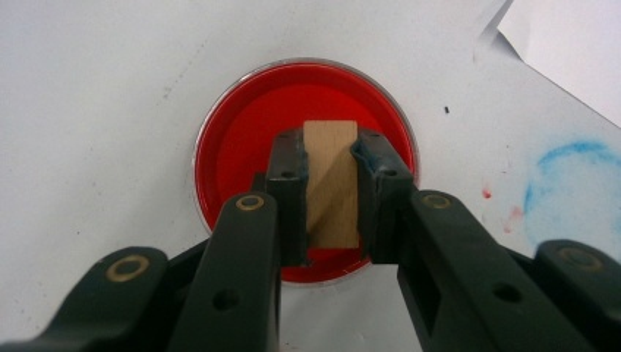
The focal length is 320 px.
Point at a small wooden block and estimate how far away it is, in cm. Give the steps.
Pixel: (330, 135)
Endpoints: (330, 122), (331, 247)
Span in the image = sqrt((331 - 330)^2 + (247 - 122)^2) = 125 px
Actual span: about 3.9 cm
Depth = focal length * actual span / span in the image = 320 * 3.9 / 125 = 10.0 cm
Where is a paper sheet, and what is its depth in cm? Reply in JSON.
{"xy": [561, 33], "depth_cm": 11.9}
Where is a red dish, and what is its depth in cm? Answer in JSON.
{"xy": [298, 91], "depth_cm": 11.2}
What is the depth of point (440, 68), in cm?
12.2
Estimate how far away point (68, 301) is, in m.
0.052
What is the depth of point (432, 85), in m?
0.122
